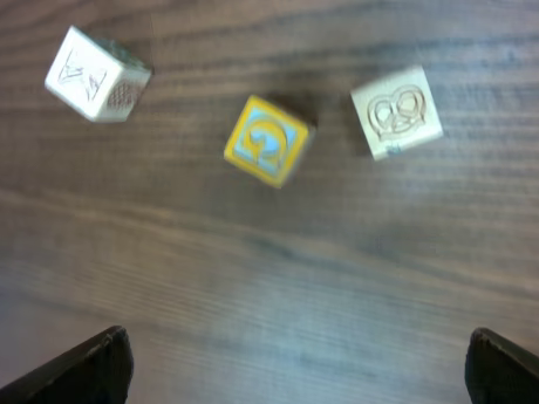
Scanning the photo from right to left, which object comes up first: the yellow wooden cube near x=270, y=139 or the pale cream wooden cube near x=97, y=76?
The yellow wooden cube.
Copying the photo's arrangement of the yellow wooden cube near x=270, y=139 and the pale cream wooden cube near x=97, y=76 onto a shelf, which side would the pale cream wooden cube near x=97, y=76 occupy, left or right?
Left.
